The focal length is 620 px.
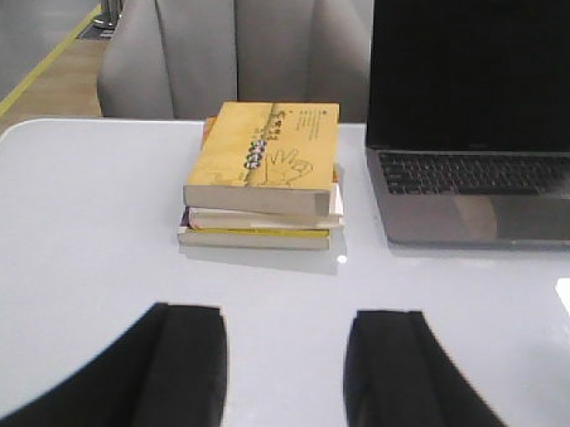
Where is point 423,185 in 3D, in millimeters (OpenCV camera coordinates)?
(162, -33, 724)

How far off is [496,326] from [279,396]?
0.205m

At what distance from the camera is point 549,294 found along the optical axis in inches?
22.77

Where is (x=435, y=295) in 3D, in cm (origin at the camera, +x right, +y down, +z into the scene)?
(13.9, 7.6, 57.2)

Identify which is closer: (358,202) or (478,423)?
(478,423)

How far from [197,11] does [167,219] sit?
1.744 ft

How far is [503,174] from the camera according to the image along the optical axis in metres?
0.752

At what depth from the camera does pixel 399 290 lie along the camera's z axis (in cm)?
57.8

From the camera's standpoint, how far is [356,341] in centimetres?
10.5

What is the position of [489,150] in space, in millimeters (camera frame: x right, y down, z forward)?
(266, -82, 803)

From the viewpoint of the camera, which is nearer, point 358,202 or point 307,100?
point 358,202

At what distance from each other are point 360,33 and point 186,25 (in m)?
0.298

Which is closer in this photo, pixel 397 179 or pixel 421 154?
pixel 397 179

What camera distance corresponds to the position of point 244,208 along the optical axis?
61.4cm

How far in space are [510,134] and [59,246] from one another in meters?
0.561

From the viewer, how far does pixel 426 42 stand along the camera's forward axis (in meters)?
0.750

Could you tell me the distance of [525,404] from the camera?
0.469m

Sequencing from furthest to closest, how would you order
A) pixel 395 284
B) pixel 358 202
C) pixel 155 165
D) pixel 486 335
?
pixel 155 165 > pixel 358 202 > pixel 395 284 > pixel 486 335

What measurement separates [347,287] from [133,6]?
2.267ft

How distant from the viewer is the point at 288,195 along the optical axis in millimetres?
600

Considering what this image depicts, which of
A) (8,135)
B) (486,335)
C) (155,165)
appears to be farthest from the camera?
(8,135)

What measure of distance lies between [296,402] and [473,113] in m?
0.480

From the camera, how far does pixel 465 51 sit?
0.756m
